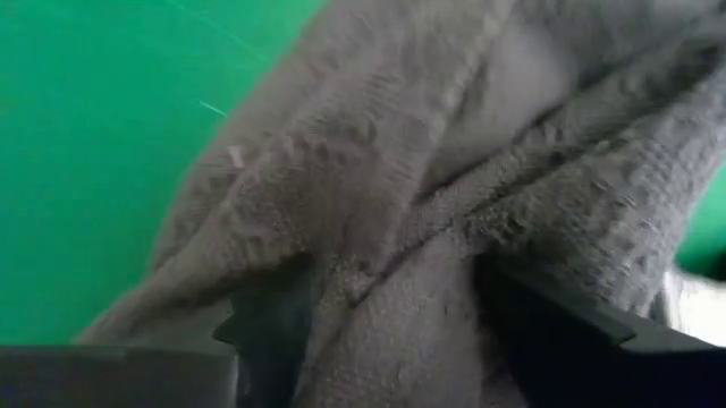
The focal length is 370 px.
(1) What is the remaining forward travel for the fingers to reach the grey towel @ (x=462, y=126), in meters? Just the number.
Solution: 0.007
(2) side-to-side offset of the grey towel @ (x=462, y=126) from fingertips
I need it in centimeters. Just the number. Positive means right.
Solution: 1.6
